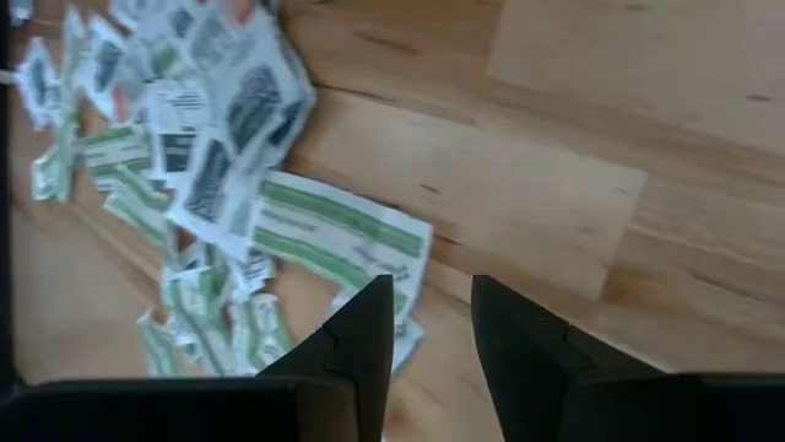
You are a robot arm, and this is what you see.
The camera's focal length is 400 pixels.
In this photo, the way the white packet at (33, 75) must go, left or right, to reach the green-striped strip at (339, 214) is right.
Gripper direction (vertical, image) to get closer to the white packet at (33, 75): up.
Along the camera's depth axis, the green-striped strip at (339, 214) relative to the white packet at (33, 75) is closer.
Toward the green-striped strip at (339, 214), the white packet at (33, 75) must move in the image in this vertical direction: down.
